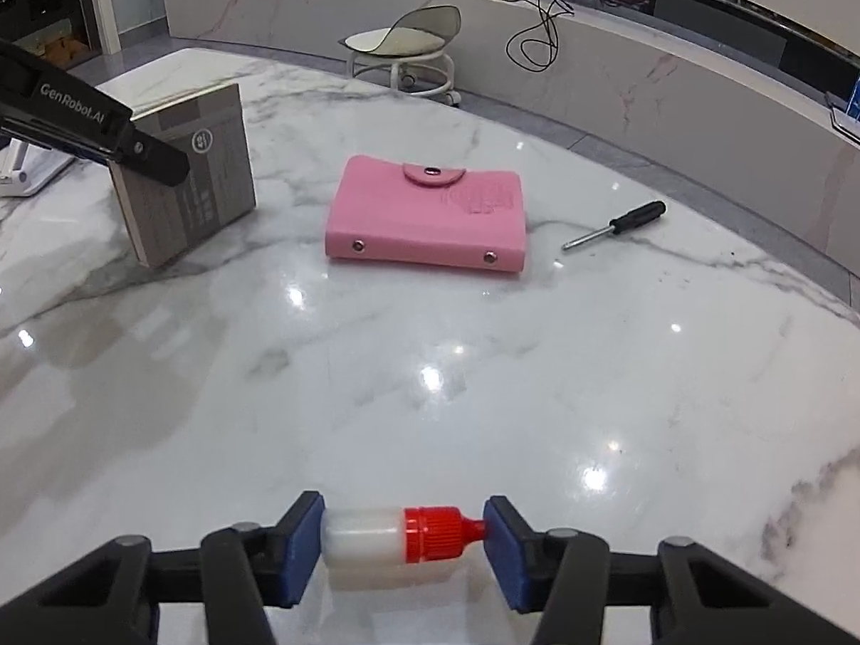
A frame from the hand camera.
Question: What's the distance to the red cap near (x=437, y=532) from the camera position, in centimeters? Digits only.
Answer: 12.7

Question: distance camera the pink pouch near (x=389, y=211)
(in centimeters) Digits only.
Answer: 26.5

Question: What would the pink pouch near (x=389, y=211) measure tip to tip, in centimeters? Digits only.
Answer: 10.0

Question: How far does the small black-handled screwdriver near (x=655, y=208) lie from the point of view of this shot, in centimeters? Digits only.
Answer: 30.0

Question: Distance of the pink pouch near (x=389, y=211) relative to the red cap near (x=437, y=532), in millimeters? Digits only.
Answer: 186

